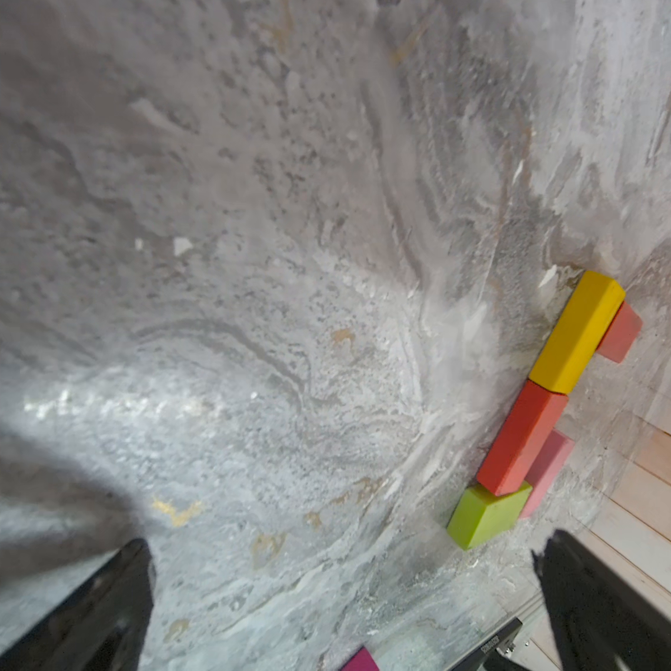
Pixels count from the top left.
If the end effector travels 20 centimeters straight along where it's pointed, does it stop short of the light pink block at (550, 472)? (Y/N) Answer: N
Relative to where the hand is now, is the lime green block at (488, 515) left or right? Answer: right
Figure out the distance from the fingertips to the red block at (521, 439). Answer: 14.5 centimeters
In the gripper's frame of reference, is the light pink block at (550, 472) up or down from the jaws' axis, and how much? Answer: down 10.8 centimeters
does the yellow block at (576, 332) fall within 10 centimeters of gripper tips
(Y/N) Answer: N
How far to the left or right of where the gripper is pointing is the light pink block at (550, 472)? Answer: right 13.2 centimeters
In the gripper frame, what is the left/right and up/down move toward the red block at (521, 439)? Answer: right 9.1 centimeters / down 5.6 centimeters
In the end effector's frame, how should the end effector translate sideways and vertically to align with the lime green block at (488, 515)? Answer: right 7.8 centimeters / down 9.8 centimeters
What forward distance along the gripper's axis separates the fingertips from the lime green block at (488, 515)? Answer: 8.9 centimeters
